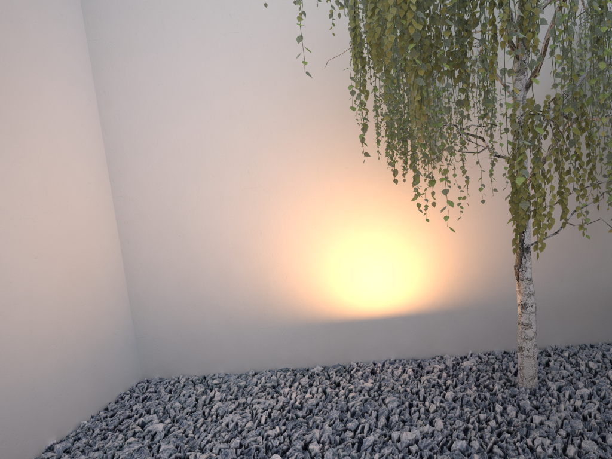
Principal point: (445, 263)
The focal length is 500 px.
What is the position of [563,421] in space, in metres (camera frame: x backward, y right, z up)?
(-2.35, 0.56, -0.74)

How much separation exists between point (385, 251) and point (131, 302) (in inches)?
62.7

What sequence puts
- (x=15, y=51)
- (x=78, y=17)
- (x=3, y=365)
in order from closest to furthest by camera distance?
(x=3, y=365)
(x=15, y=51)
(x=78, y=17)

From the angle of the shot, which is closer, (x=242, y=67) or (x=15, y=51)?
(x=15, y=51)

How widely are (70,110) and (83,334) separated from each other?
3.91ft

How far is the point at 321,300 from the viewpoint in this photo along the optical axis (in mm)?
3164

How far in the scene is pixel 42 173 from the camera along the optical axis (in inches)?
96.7

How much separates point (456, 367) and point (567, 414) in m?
0.86

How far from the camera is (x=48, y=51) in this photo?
254 cm

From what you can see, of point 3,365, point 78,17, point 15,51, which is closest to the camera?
point 3,365

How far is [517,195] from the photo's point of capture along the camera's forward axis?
1785mm

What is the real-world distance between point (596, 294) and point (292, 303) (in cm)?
194

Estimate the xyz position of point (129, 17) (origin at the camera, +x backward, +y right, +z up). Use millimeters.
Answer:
(-2828, -1814, 1387)

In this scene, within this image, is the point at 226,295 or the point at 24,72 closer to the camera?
the point at 24,72

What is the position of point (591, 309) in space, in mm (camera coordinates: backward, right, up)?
(-3264, 940, -301)

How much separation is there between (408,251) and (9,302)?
1.94 meters

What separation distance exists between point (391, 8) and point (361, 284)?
2.00 m

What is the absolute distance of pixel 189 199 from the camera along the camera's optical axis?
9.90 feet

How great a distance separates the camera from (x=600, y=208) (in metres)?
3.15

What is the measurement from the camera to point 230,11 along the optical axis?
2.85 m

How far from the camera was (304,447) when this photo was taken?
7.45 feet

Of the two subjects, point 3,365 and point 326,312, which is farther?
point 326,312

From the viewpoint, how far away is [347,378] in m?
2.99
